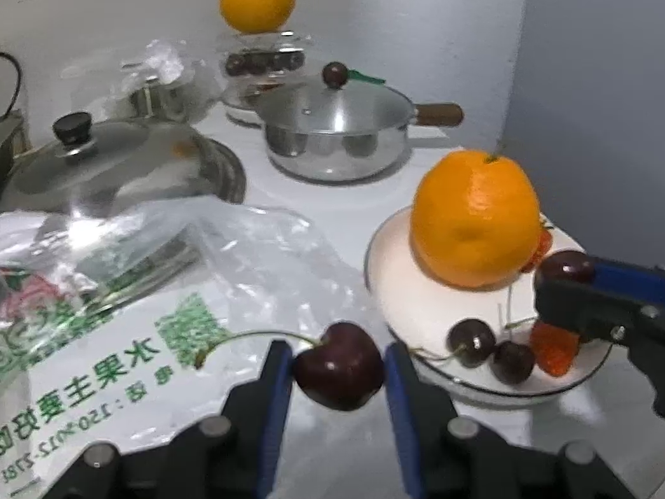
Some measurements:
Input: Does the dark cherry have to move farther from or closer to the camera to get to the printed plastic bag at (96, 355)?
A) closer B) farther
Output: B) farther
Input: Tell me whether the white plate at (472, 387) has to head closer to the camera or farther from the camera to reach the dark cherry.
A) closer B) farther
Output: A) closer
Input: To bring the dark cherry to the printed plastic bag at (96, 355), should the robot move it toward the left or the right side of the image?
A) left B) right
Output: A) left
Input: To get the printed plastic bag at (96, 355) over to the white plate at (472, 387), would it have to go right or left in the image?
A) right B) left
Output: A) right
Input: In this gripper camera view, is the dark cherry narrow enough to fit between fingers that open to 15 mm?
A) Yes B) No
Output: B) No
